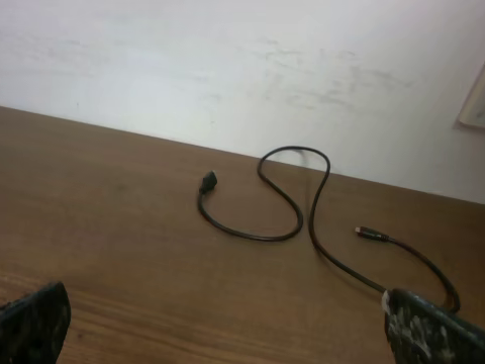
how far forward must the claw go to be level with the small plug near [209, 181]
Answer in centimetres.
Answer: I'd say 38.1 cm.
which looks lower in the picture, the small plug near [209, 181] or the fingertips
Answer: The fingertips are lower in the picture.
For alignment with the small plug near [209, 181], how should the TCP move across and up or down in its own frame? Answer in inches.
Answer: Move the gripper 1.3 in left and 5.3 in down.
